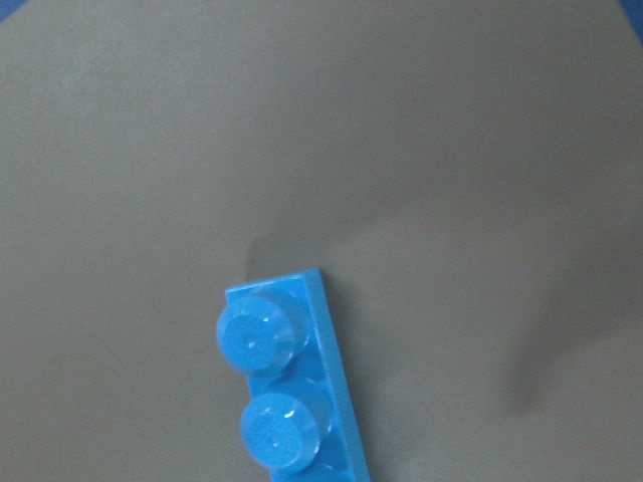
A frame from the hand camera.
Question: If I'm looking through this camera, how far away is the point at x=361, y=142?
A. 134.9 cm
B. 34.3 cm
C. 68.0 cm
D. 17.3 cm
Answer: D. 17.3 cm

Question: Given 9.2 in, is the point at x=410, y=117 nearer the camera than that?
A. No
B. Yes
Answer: B. Yes

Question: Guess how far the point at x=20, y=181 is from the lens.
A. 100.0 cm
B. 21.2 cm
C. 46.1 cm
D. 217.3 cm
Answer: B. 21.2 cm

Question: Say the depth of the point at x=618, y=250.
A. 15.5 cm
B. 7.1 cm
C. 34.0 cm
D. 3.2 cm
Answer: A. 15.5 cm

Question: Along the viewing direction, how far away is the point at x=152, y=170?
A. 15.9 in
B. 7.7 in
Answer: B. 7.7 in

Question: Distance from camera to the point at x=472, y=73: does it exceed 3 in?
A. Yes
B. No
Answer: A. Yes

